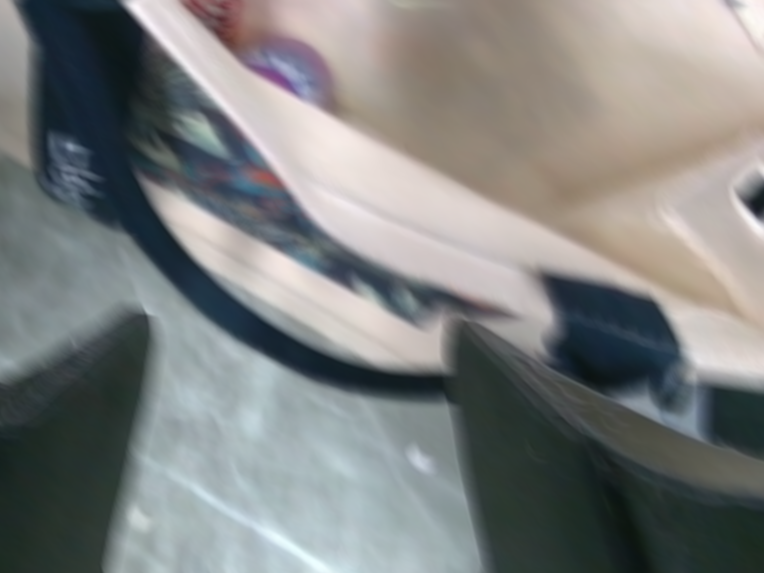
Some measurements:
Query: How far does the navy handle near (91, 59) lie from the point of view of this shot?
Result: Around 19.2 centimeters.
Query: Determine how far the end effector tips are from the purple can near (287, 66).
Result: Roughly 23.3 centimeters.
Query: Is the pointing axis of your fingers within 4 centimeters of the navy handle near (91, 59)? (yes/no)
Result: No.
